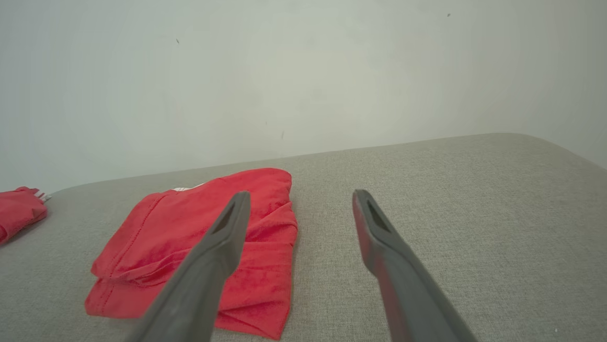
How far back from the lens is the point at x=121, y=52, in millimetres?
615
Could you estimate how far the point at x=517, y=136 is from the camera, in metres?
0.445
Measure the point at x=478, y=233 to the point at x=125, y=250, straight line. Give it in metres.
0.331
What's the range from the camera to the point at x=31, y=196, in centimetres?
46.8
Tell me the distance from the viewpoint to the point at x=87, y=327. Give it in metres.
0.218
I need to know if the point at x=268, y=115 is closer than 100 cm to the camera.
yes
